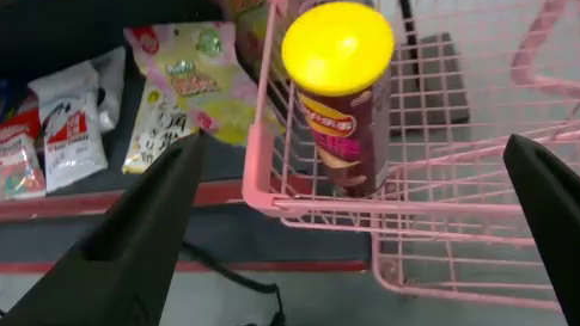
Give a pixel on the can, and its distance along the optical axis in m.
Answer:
(342,100), 0.251 m

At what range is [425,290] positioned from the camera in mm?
804

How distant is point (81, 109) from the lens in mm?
745

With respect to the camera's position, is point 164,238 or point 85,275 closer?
point 85,275

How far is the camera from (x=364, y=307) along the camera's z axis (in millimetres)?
953

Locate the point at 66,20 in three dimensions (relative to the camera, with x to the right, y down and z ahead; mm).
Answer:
(-405, -259, 757)

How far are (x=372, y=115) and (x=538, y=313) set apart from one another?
78.9 centimetres

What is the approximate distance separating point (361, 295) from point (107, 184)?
62.1cm

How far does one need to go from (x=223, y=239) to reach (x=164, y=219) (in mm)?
980

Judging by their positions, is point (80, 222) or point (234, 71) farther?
point (80, 222)

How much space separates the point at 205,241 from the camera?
1070 mm

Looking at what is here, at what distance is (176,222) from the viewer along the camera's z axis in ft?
0.348

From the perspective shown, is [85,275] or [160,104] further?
[160,104]

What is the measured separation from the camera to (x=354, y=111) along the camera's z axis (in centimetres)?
26.3

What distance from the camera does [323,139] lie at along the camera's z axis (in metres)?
0.316

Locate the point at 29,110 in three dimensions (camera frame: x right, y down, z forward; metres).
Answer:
(-0.502, -0.102, 0.811)

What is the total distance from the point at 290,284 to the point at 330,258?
0.564 feet

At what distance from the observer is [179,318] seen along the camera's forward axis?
43.18 inches
